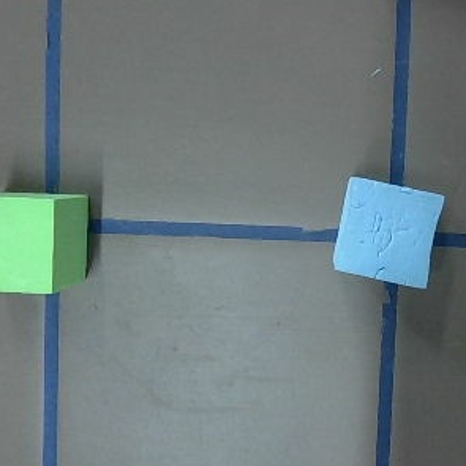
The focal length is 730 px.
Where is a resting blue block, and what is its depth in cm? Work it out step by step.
Pixel: (390, 221)
Opposite edges: (340, 223), (431, 241)
Apparent size = √((431 − 340)² + (241 − 223)²) = 93 px
Real size ≈ 6.0 cm
Distance from the camera = focal length × real size / apparent size = 730 × 6.0 / 93 = 47.1 cm
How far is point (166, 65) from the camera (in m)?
0.51
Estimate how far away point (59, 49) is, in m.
0.51
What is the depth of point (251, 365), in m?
0.53
